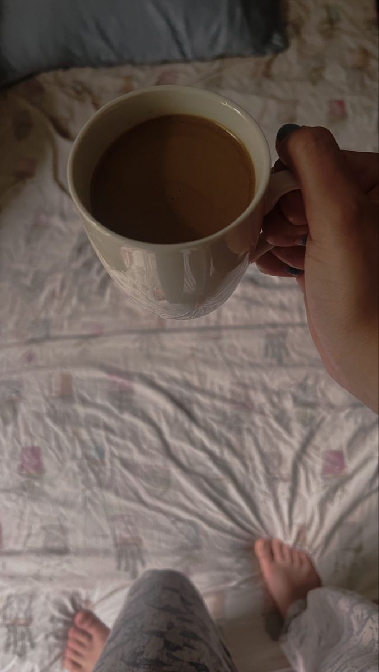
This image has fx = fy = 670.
Q: What distance separates the coffee in mug at pixel 173,180 from the camera?
A: 31.0 centimeters
Q: Tell me the width of the mug rim in the real world.
A: 8.2 centimeters
